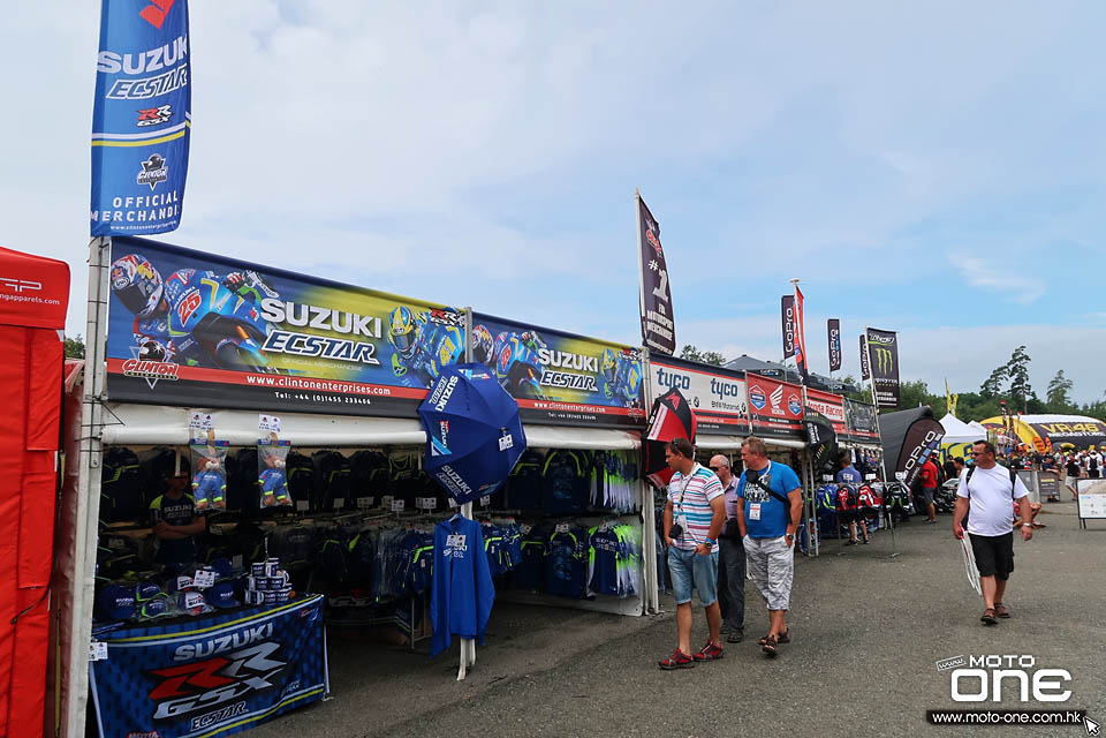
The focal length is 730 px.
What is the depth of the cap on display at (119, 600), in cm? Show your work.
Endpoints: (96, 603), (136, 603)
Physical size ≈ 25.7 cm
Apparent size = 136 − 96 = 40 px
Depth = focal length × physical size ÷ apparent size = 730 × 25.7 ÷ 40 = 469.0 cm
